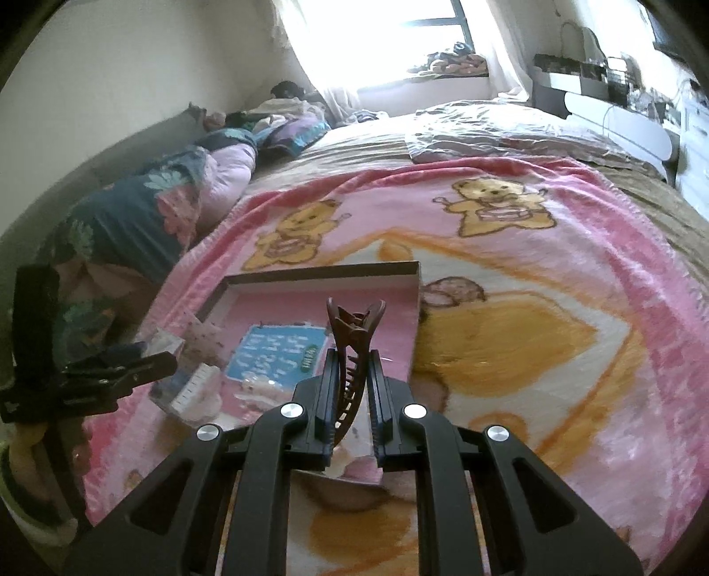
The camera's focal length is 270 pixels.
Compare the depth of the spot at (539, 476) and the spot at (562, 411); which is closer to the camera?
The spot at (539, 476)
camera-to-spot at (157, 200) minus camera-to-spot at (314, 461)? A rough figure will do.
41 cm
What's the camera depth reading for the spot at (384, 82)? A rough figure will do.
201 cm
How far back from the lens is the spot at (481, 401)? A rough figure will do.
20 cm
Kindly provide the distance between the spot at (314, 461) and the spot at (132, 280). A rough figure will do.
67 cm
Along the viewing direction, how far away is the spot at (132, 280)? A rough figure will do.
49 cm
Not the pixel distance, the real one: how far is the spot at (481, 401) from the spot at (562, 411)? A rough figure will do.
8 cm
